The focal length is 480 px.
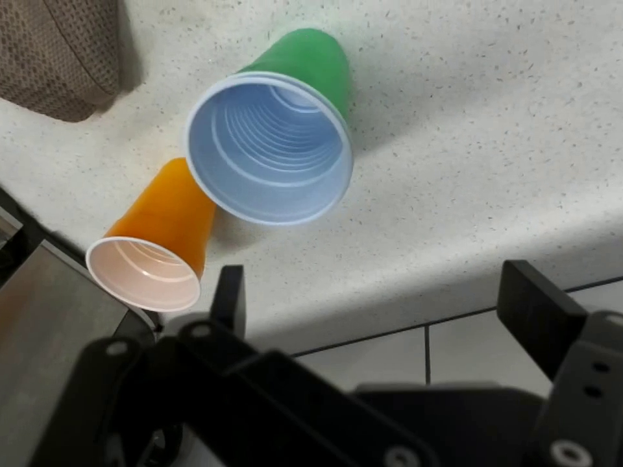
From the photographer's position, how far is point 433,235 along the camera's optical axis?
17.99 inches

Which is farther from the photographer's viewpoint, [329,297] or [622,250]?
[329,297]

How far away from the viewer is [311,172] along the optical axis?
0.295 meters

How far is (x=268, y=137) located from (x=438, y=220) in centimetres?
20.6

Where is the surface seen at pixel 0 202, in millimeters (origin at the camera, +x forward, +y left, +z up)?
(499, 339, 34)

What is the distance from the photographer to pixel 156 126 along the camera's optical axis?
1.349 ft

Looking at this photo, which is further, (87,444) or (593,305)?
(593,305)

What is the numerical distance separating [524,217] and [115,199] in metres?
0.396

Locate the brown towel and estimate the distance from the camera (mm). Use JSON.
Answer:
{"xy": [20, 54], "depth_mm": 317}

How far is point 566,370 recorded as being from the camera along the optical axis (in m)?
0.096

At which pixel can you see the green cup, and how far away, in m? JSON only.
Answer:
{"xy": [320, 65], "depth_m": 0.262}

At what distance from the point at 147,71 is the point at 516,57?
271 millimetres

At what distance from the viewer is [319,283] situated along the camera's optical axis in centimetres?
53.5

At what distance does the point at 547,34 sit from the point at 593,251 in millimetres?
216

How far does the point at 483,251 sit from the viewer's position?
463mm

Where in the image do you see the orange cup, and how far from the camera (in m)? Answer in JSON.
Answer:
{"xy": [171, 215], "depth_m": 0.349}

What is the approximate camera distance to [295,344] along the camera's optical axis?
63.7 cm

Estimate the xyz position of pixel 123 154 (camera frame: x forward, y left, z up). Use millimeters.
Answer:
(439, 178, 75)

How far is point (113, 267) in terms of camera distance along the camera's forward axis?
35.8 cm

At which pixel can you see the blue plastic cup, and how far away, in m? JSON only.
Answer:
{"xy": [270, 155], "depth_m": 0.300}

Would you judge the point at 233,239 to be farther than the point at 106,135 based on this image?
Yes

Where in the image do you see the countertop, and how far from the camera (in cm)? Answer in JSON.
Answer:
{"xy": [513, 83], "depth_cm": 34.2}
